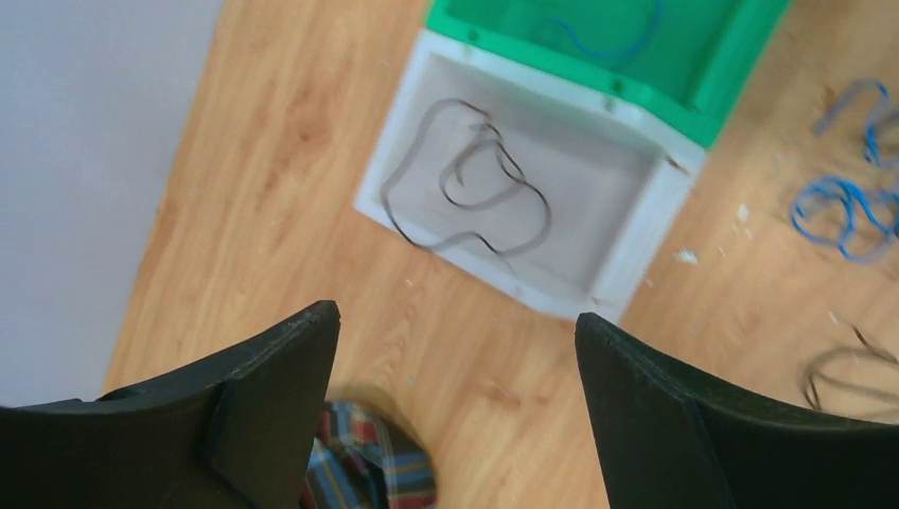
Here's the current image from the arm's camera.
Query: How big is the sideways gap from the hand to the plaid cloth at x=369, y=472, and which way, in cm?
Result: 7.3 centimetres to the left
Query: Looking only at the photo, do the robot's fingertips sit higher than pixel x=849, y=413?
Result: yes
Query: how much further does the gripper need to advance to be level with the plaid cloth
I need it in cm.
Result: 2.5 centimetres
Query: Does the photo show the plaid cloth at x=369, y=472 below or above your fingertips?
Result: below
